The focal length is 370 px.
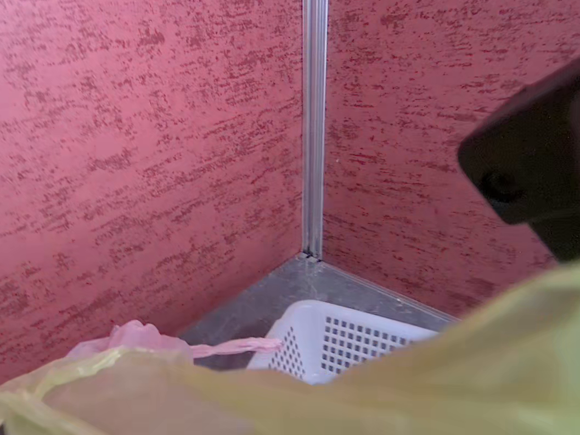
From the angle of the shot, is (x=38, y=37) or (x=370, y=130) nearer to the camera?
(x=38, y=37)

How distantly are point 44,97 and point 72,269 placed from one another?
22.0cm

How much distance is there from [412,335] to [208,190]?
0.364m

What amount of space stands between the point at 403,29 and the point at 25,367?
0.765 metres

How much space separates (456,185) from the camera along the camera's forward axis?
2.329 ft

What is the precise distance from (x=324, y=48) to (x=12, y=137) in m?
0.586

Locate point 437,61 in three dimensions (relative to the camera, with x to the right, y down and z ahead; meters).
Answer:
(0.220, -0.231, 0.662)

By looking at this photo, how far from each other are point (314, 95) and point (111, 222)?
1.580ft

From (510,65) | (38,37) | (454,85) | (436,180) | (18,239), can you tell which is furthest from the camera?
(436,180)

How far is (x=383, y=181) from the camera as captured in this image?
0.784 metres

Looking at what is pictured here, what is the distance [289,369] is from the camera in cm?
52.4

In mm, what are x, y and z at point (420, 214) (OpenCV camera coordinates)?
(227, -4, 765)

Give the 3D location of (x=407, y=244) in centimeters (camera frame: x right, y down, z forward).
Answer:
(21.4, 5.0, 80.0)

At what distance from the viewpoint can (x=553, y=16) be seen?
57.0cm

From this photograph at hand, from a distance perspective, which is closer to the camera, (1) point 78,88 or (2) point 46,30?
(2) point 46,30

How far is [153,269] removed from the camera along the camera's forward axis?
582 mm

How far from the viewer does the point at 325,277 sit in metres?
0.798

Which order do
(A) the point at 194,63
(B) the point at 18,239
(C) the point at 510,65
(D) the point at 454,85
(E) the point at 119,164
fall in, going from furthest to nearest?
(D) the point at 454,85, (C) the point at 510,65, (A) the point at 194,63, (E) the point at 119,164, (B) the point at 18,239

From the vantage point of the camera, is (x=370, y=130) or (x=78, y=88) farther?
(x=370, y=130)

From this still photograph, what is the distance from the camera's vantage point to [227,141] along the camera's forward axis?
0.648 meters

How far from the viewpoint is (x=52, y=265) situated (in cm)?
44.0

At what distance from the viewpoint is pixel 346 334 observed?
55.2 centimetres

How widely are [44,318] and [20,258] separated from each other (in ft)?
0.314
